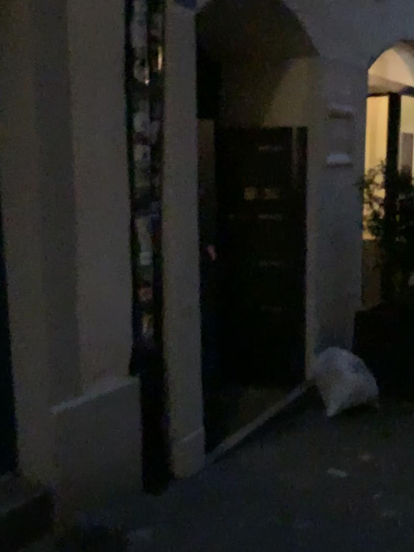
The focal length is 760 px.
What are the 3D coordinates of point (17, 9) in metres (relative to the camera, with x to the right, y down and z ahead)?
(-0.64, -0.91, 2.63)

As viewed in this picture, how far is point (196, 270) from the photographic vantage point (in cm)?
358

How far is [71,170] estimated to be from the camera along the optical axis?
2805 millimetres

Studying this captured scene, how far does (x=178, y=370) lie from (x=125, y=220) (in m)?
0.80

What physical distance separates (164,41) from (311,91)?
6.14ft

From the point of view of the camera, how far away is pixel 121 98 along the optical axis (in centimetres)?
302

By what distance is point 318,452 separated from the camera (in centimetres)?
409

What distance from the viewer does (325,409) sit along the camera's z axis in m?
4.90

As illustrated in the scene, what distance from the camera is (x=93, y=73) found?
2.88 metres

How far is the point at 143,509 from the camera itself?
3.15 metres

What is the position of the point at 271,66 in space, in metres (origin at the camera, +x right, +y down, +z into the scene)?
(0.41, -1.33, 4.92)

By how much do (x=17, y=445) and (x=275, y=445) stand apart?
1720 mm

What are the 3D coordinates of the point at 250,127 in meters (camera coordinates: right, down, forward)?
(0.28, -0.96, 4.98)

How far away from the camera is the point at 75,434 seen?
9.63ft

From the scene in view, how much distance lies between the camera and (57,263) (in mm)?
2790
